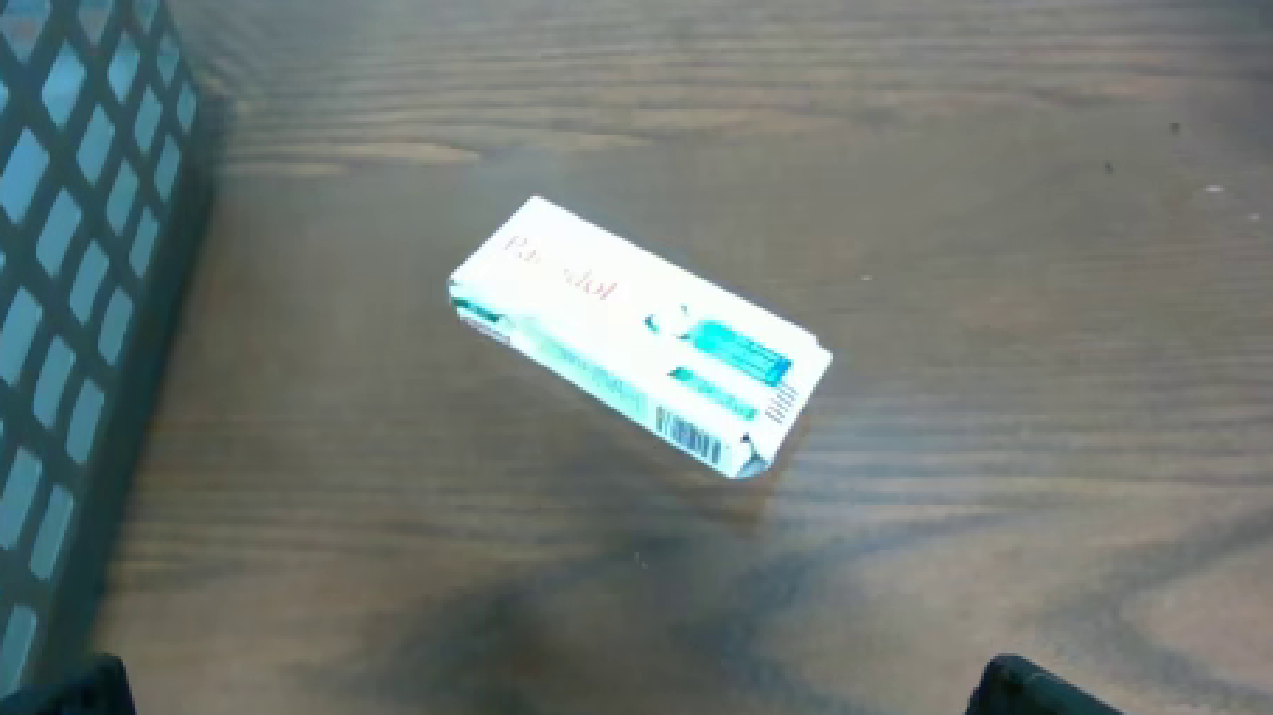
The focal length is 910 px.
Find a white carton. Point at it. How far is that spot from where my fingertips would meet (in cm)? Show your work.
Where the fingertips would meet: pixel (543, 706), depth ≈ 9.5 cm
White carton: pixel (693, 363), depth ≈ 30.1 cm
Forward = object depth - fingertip depth = 30.1 - 9.5 = 20.6 cm
Right of the fingertips ≈ 4.8 cm
Down from the fingertips ≈ -4.1 cm
Distance = sqrt(forward^2 + right^2 + down^2) = sqrt(20.6^2 + 4.8^2 + (-4.1)^2) = 21.5 cm
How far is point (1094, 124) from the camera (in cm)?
37.7
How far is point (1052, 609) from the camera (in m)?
0.276
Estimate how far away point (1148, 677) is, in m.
0.263
